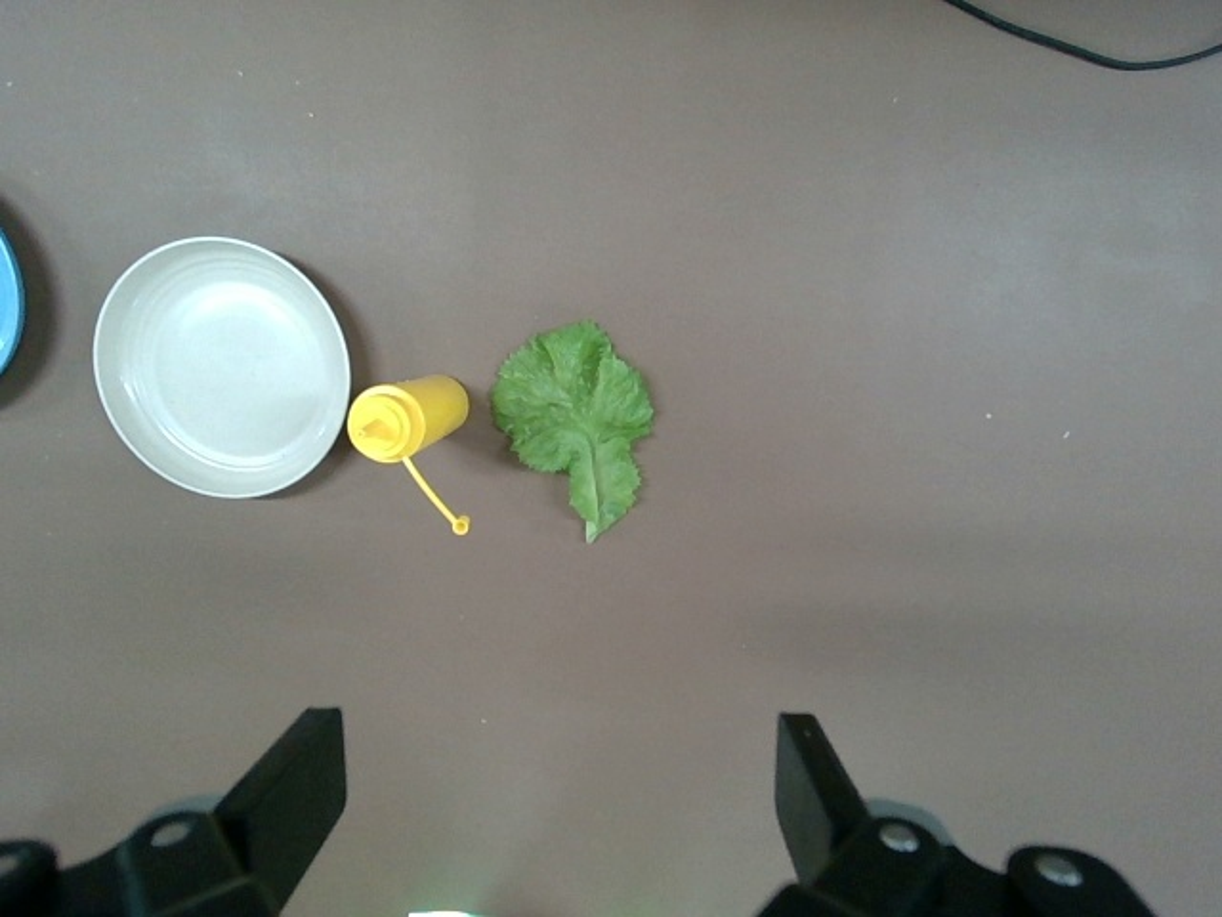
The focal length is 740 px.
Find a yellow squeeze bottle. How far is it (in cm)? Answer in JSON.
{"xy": [396, 419], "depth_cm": 43.4}
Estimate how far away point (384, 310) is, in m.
0.574
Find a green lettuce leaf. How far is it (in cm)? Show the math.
Pixel: (569, 405)
Edges: (522, 348), (638, 487)
Apparent size = sqrt((638 - 522)^2 + (487 - 348)^2) = 181 px
True size ≈ 14.1 cm
Distance from the camera = focal length * true size / apparent size = 740 * 14.1 / 181 = 57.6 cm
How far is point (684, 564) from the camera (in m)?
0.606
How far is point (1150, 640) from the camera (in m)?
0.610
